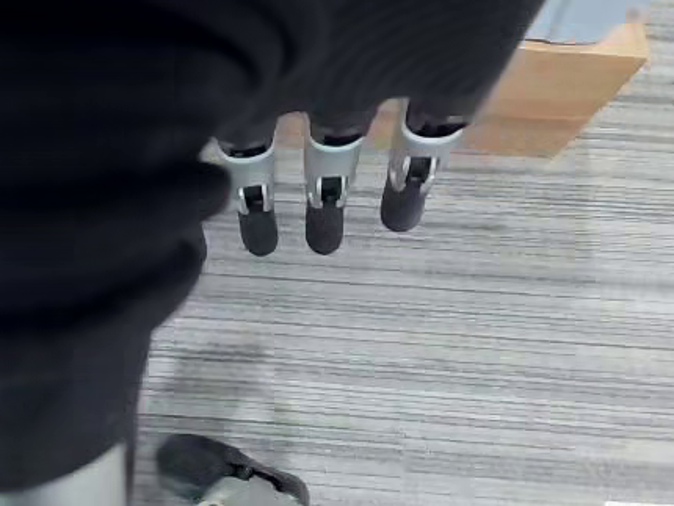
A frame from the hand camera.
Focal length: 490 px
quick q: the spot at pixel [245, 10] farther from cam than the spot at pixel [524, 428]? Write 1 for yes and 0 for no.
0
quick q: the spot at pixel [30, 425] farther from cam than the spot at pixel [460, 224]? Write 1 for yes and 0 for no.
0
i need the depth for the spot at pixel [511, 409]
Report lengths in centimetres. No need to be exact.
68 cm.
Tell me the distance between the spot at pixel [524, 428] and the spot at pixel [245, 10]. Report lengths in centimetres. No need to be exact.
72 cm.
